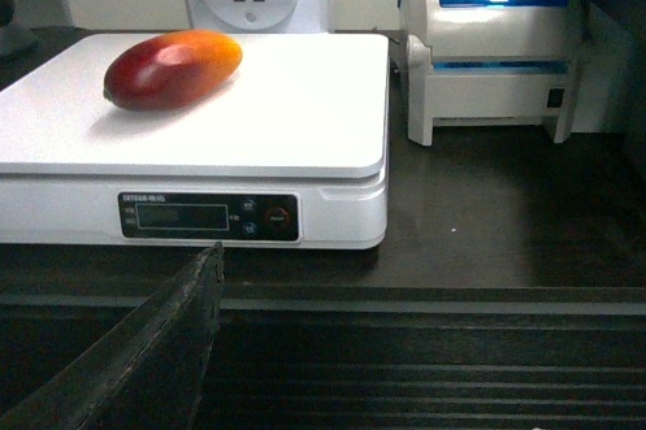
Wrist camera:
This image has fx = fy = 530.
The distance from the fingertips to the dark red mango is 36 centimeters.
